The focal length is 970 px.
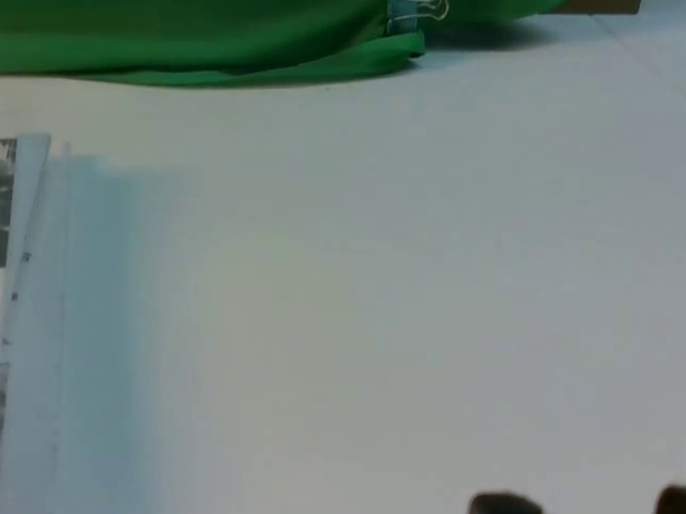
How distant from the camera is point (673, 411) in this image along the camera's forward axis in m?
0.320

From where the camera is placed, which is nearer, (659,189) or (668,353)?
(668,353)

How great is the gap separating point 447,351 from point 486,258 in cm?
6.2

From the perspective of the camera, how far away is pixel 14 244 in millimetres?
313

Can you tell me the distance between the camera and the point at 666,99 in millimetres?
518

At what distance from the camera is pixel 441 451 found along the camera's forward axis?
300 mm

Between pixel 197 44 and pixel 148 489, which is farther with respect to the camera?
pixel 197 44

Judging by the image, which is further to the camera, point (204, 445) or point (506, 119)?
point (506, 119)

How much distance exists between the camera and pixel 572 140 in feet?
1.567

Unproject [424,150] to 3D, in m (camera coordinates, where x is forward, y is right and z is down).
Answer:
(0.465, 0.038, -0.050)

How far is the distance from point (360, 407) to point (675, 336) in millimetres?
118

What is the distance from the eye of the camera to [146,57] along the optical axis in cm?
50.4

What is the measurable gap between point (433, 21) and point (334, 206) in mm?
171

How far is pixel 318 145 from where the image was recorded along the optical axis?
18.36 inches

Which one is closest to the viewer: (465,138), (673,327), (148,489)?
(148,489)

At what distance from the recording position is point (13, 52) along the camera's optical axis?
49.1 centimetres

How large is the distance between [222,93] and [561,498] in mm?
297

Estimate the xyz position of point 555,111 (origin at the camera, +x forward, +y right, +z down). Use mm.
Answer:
(503, 105, -72)

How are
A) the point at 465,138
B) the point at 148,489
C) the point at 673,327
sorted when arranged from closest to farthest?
the point at 148,489 < the point at 673,327 < the point at 465,138

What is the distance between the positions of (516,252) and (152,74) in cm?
22.0

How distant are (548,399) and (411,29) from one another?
10.49 inches

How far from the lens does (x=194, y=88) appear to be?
502mm

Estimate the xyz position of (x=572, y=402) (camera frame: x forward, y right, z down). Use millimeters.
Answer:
(322, 74, 47)
